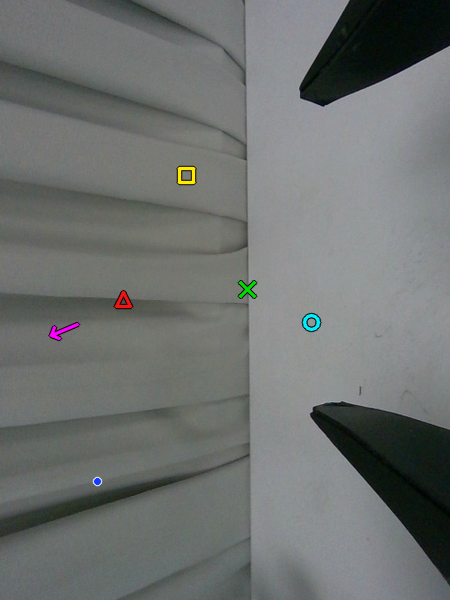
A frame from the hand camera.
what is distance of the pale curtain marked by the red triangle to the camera About 0.493 meters.
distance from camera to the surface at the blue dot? About 0.455 meters.
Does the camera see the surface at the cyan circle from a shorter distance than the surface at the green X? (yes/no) Yes.
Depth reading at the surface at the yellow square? About 0.519 meters.
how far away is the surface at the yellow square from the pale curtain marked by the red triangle About 0.192 meters.
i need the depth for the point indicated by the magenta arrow About 0.430 meters.
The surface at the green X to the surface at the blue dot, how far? About 0.339 meters.
